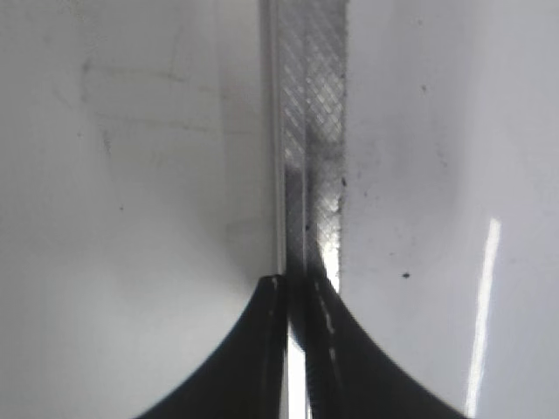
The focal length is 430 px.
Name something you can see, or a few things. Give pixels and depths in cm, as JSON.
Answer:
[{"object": "frame strip", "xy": [314, 105], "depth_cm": 11.3}]

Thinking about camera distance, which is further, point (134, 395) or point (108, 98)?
point (134, 395)

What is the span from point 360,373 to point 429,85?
0.252ft

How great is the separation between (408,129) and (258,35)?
4.8 cm

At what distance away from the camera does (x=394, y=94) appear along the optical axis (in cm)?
11.5

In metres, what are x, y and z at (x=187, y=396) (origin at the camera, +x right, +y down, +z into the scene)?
(-0.014, 0.031, 0.067)

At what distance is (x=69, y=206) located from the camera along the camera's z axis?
115mm

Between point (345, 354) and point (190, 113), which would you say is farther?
point (190, 113)

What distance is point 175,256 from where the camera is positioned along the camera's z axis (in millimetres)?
123

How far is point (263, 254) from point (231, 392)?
6.0cm

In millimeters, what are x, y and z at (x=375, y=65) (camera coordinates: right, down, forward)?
(25, -34, 112)

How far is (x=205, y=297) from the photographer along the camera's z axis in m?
0.128

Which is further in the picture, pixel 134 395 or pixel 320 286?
pixel 134 395

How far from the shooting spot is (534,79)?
0.118 meters

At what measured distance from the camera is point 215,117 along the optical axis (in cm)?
11.4

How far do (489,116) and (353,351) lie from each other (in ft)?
0.255

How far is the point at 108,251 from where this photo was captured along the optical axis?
4.71 inches

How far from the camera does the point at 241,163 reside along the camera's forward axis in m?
0.118
